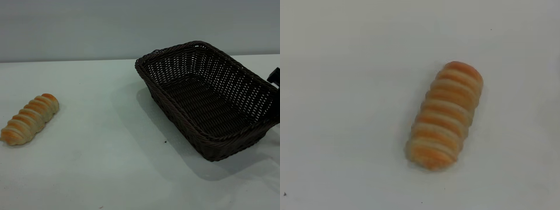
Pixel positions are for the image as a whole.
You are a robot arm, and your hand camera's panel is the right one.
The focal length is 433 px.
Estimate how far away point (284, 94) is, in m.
0.540
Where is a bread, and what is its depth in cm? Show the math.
Location: (444, 116)
Edge pixels: (423, 168), (468, 64)
Span in the image = sqrt((468 - 423)**2 + (168 - 64)**2) = 113 px
Physical span ~ 14.3 cm
Distance = focal length * physical span / span in the image = 433 * 14.3 / 113 = 54.8 cm
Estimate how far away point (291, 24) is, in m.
0.580
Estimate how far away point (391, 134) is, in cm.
53.4
